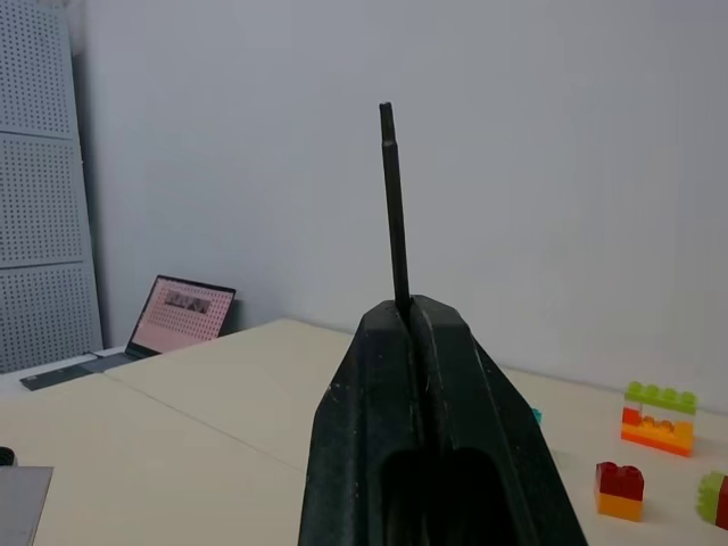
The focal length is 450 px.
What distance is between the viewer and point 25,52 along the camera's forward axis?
107.9 centimetres

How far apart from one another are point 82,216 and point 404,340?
137.3 centimetres

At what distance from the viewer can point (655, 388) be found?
0.465 metres

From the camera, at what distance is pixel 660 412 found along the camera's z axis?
1.486 feet

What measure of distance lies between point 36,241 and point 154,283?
0.349 metres

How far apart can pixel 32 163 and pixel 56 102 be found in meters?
0.172

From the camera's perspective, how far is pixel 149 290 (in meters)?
1.137

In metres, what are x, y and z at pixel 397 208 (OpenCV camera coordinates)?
(0.008, -0.015, 0.097)

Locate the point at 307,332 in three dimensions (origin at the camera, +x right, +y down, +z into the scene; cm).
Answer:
(-9.3, 10.4, 81.5)

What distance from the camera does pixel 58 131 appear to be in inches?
45.19

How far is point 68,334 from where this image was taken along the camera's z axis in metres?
1.193

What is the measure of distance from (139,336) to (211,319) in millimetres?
211

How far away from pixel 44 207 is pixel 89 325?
335 millimetres

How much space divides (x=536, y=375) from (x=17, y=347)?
1.197m

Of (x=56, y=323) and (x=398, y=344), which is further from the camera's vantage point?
(x=56, y=323)

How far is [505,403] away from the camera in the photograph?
67 mm

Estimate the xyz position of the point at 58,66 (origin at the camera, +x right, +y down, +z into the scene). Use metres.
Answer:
(-0.775, -0.541, 1.137)

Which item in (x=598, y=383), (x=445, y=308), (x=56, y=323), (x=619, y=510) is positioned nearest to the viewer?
(x=445, y=308)

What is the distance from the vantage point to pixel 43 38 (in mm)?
1108

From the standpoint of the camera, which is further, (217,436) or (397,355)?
(217,436)

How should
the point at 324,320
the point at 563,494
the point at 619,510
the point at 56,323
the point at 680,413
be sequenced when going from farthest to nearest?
the point at 56,323, the point at 324,320, the point at 680,413, the point at 619,510, the point at 563,494

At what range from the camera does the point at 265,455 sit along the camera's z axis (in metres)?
0.438

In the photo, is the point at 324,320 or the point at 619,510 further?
the point at 324,320
